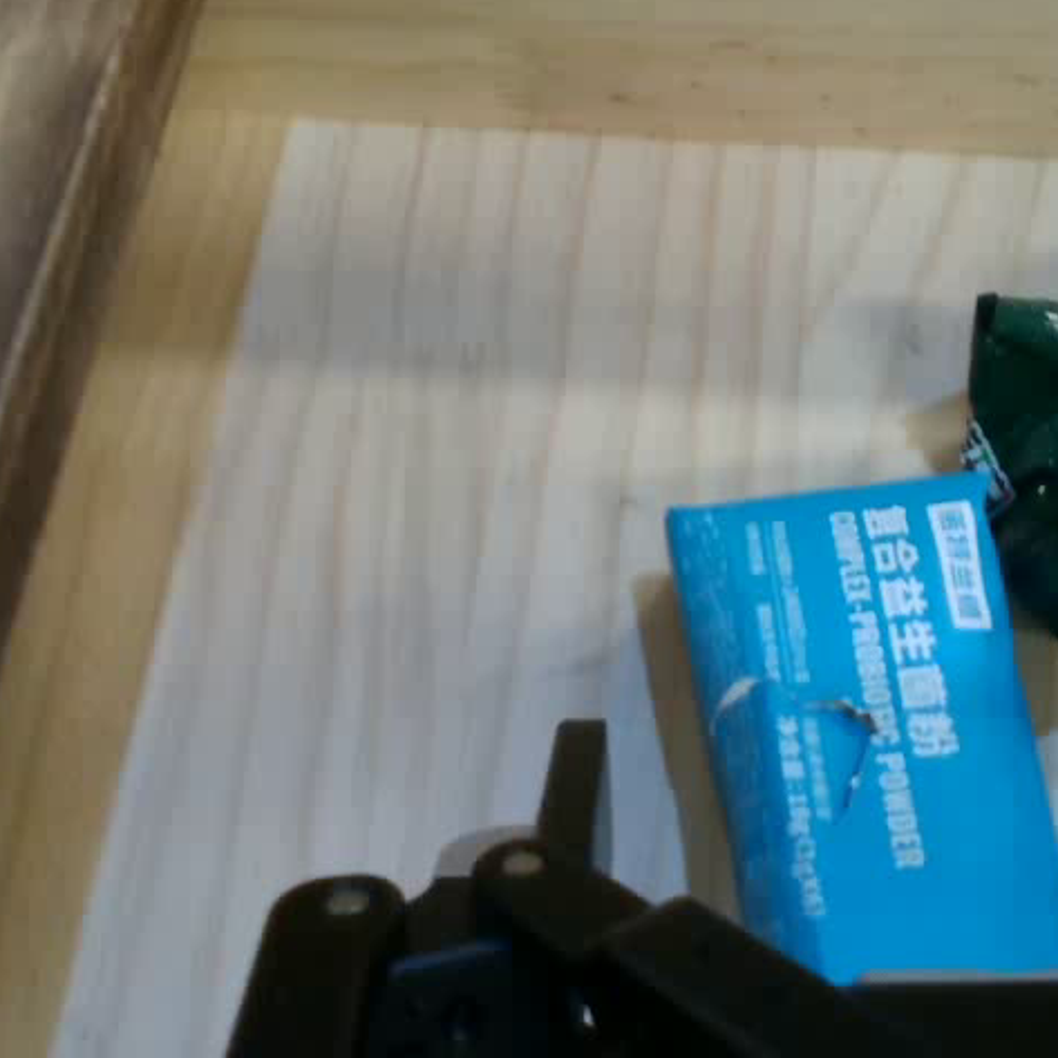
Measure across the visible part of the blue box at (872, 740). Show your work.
Physical span ~ 5.0 cm
Endpoints: (712, 772), (1028, 709)
Span in the image = sqrt((1028 - 712)**2 + (772 - 709)**2) = 322 px
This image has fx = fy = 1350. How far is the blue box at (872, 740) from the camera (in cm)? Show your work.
Distance = focal length * physical span / span in the image = 1350 * 5.0 / 322 = 21.0 cm
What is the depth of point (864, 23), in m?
0.270
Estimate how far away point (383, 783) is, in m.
0.247
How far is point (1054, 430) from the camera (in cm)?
24.7
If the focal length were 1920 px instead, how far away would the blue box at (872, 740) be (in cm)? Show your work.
Distance = focal length * physical span / span in the image = 1920 * 5.0 / 322 = 29.8 cm
